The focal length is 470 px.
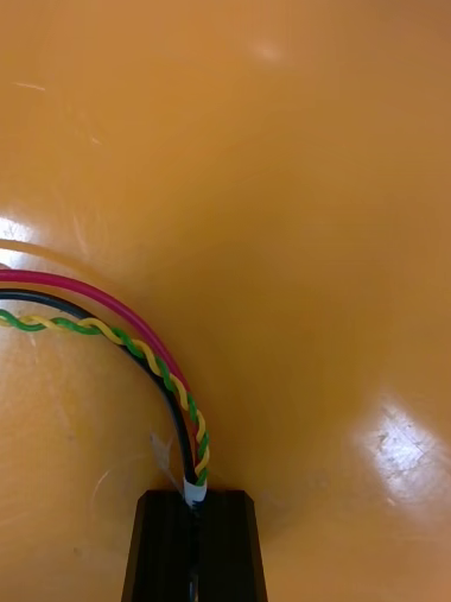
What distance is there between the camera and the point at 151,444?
0.308 feet

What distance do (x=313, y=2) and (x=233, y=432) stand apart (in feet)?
0.246

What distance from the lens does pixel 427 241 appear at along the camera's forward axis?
8.0 cm

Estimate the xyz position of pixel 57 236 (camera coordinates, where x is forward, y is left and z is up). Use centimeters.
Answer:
(7.7, 2.8, 1.1)

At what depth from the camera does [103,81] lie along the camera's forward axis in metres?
0.068

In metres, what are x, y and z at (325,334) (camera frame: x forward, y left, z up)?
(0.086, -0.018, -0.006)

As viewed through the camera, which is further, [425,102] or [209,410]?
[209,410]

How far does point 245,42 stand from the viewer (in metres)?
0.067

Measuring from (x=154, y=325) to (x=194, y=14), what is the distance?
1.98 inches

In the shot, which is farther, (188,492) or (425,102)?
(188,492)

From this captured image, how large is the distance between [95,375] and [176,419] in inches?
0.68

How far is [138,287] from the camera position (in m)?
0.081

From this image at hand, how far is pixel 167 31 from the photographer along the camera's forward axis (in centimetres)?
6.6

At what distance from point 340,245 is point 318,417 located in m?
0.034

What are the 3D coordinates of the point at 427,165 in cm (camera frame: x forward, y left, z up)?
(7.5, -3.2, 2.1)

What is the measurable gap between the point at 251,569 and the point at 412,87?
84mm

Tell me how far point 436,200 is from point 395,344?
0.087 feet

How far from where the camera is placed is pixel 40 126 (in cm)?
7.0

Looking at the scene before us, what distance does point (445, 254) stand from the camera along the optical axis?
8.1 centimetres

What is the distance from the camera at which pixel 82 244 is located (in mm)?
78
